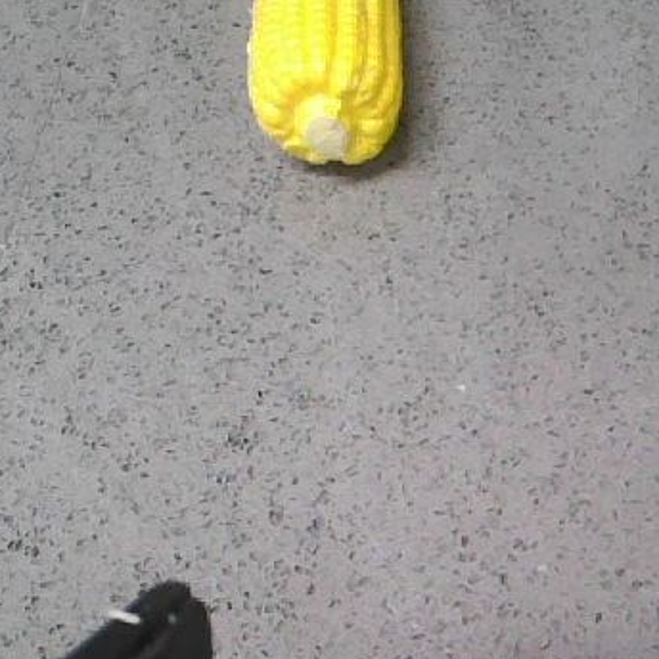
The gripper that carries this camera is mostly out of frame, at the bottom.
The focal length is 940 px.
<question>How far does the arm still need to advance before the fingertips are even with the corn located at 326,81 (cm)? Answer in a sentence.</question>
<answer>The forward distance from the fingertips along the gripper's axis to the corn located at 326,81 is 20.8 centimeters.</answer>
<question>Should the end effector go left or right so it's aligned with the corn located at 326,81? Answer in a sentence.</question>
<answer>Aligning the TCP with the corn located at 326,81 requires a shift to the left.</answer>
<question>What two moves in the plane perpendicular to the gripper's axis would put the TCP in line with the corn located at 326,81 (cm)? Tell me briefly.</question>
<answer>Move the gripper 4.9 centimeters left and 5.6 centimeters up.</answer>
